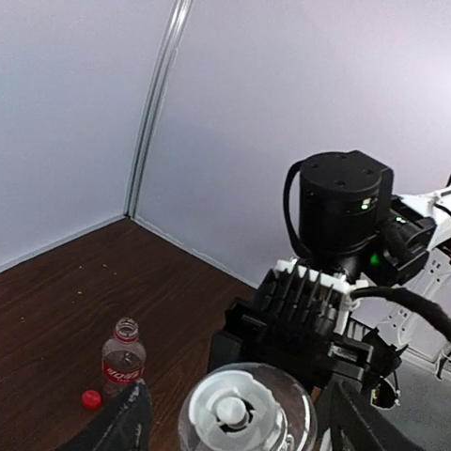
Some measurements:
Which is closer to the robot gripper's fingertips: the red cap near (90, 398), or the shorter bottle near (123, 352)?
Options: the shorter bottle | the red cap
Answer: the shorter bottle
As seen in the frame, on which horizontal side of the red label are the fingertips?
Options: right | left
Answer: right
